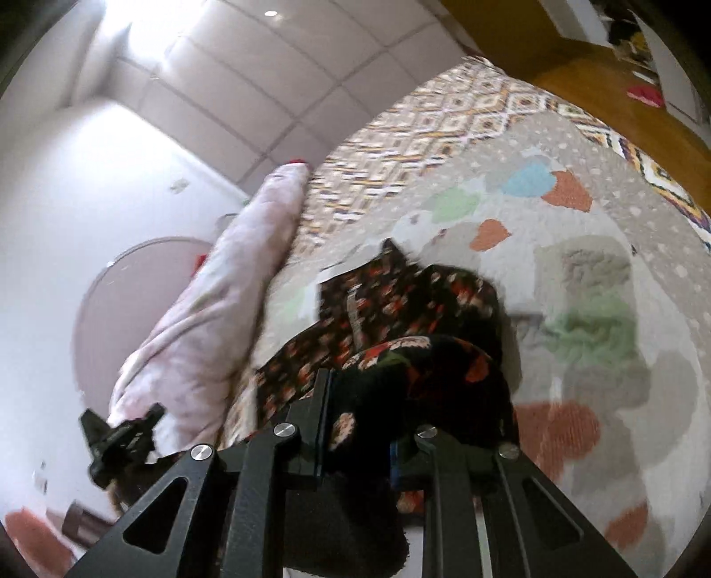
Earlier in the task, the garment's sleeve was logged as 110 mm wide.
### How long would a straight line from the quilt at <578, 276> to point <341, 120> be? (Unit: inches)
About 74.8 inches.

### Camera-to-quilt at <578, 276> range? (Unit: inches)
About 8.3 inches.

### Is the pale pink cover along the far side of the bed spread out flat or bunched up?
Bunched up

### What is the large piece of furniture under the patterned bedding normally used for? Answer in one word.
Sleeping

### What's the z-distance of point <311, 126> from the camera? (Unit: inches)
About 63.9 inches.

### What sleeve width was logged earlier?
110 mm

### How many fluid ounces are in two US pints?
There are 32 US fluid ounces in two US pints.

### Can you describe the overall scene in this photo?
The photo shows a bedroom seen at a tilt, with a bed covered in patterned bedding and a dark floral garment lying on it. Black gripper parts are in the foreground, and one holds part of the dark fabric. A pale pink rolled or bunched cover lies along the far side of the bed, and a wooden floor shows at the upper right.

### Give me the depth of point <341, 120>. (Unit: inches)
About 62.8 inches.

